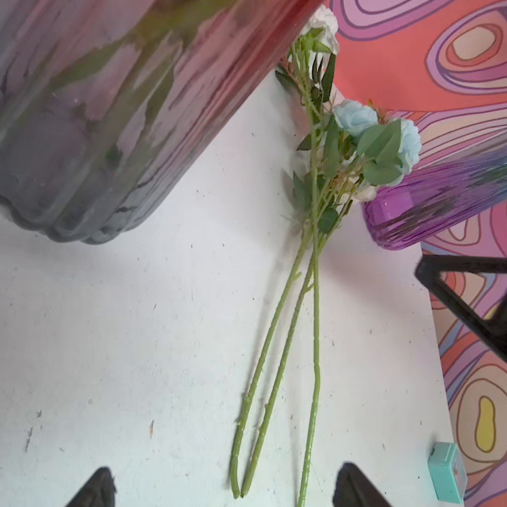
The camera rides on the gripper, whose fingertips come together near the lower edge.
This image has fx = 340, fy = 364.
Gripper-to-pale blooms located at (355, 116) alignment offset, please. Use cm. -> 14.8 cm right / 8.2 cm up
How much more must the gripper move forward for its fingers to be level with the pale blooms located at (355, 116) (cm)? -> Roughly 34.7 cm
